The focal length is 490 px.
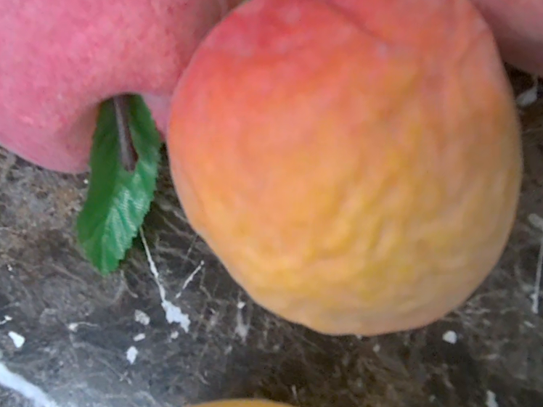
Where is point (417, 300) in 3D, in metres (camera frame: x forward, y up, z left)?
(0.094, -0.018, -0.028)

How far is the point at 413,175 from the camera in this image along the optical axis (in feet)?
0.26

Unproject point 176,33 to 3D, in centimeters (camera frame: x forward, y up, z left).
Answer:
(10.2, 3.1, 1.9)

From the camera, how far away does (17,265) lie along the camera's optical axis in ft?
0.49

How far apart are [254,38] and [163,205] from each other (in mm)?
74

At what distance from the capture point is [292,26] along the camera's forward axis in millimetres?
84

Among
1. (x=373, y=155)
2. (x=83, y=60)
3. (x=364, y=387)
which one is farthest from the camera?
(x=364, y=387)

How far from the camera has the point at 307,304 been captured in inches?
3.59

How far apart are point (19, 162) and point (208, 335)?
83 millimetres

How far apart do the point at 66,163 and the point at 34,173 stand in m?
0.04

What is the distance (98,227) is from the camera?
0.13 meters

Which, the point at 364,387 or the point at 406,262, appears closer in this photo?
the point at 406,262

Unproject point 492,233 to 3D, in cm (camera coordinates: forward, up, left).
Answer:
(9.3, -0.6, -4.1)

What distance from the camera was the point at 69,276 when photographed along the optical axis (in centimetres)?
14.7

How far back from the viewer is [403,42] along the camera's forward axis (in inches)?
3.16

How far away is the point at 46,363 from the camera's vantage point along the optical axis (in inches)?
5.59

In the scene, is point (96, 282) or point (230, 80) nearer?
point (230, 80)

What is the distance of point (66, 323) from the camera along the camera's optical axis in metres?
0.14

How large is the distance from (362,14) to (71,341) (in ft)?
0.38

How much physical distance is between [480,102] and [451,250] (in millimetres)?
23

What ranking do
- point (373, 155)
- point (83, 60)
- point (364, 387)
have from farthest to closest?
1. point (364, 387)
2. point (83, 60)
3. point (373, 155)

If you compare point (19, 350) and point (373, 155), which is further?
point (19, 350)
